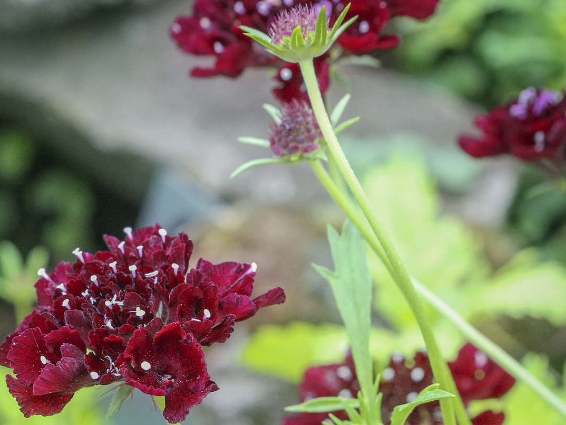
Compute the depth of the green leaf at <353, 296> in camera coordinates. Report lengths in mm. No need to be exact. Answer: About 209 mm.
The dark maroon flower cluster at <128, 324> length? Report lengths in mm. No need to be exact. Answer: About 51 mm.
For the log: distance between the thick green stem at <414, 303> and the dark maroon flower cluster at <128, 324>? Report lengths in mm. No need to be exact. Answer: About 50 mm.
